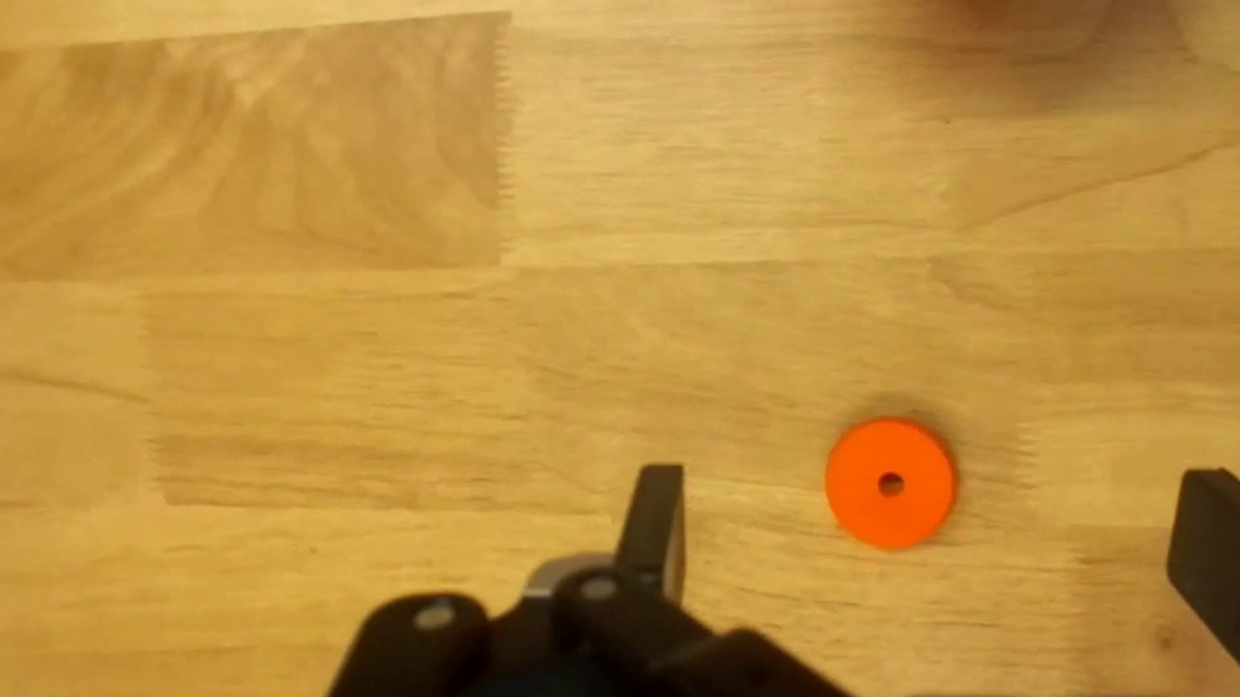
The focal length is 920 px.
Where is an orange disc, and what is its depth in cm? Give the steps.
Pixel: (887, 476)
Edges: (826, 483), (955, 483)
Size in pixels = 955 - 826 = 129 px
True size ≈ 3.6 cm
Distance from the camera = focal length · true size / size in pixels = 920 · 3.6 / 129 = 25.7 cm
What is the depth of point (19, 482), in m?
0.318
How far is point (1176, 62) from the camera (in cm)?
24.5
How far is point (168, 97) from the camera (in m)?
0.297
